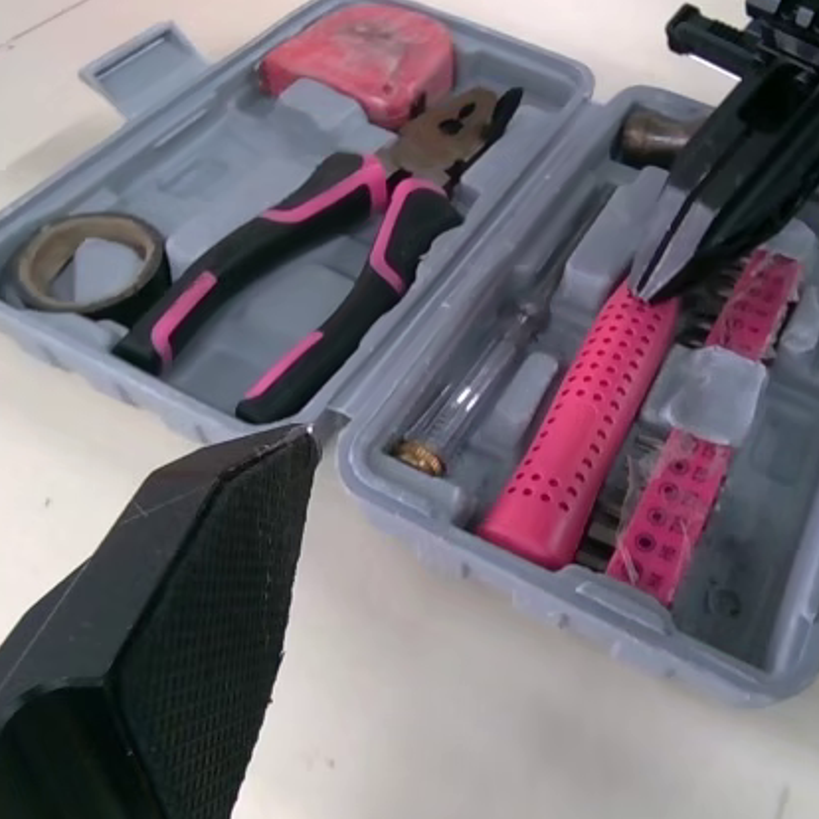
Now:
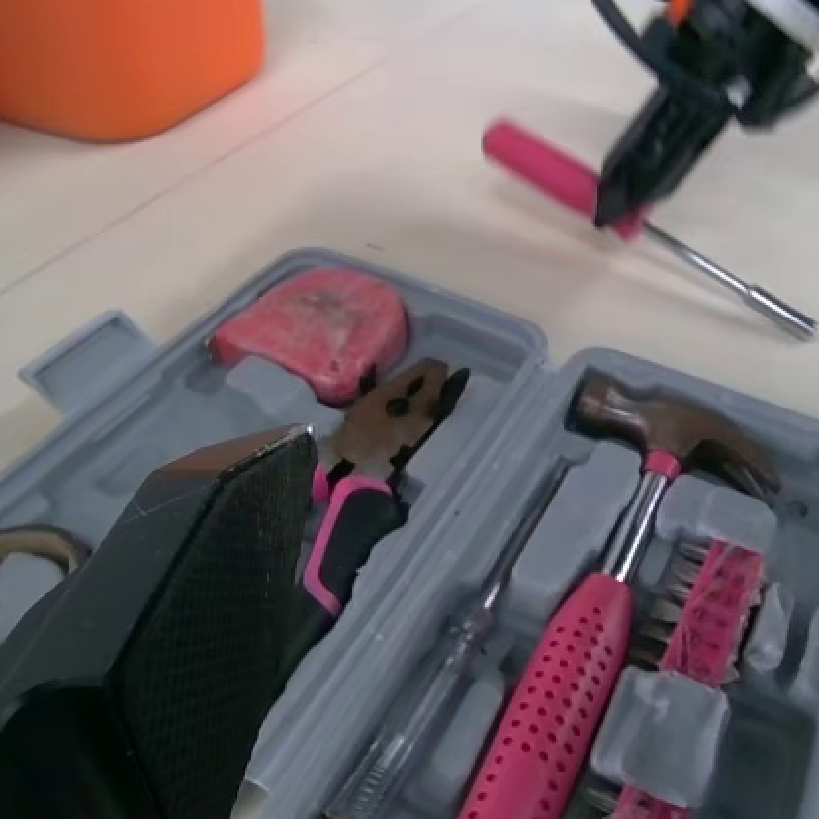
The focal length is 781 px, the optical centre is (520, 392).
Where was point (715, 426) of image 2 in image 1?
hidden
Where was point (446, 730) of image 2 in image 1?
[507, 388]
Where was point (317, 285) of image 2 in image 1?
[365, 19]
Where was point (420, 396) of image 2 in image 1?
[472, 119]
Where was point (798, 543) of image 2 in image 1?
out of view
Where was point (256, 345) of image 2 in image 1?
[307, 68]
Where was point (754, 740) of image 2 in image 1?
[788, 408]
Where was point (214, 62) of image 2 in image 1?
out of view
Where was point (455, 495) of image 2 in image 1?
[510, 200]
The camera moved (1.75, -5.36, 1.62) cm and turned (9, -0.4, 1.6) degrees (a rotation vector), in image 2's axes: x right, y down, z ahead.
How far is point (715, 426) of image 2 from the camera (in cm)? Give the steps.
Same point in image 1: hidden, so can't triangulate
Depth by eye ≈ 26.7 cm
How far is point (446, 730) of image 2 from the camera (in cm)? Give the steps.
Same point in image 1: (507, 388)
Lens distortion: small
With the camera's turn undone = (507, 388) rotated by (-9, 0.4, -1.6) degrees = (514, 512)
Shift in y = 512 - 730 = -218 px
Pixels from centre = 512 - 392 = 120 px
Depth = (focal length * move down - pixels from centre * move ahead) / shift = (781 * (-5.36) - 120 * 1.62) / (-218) = (-4186.16 - 194.4) / (-218) = -4380.56 / (-218) = 20.1 cm
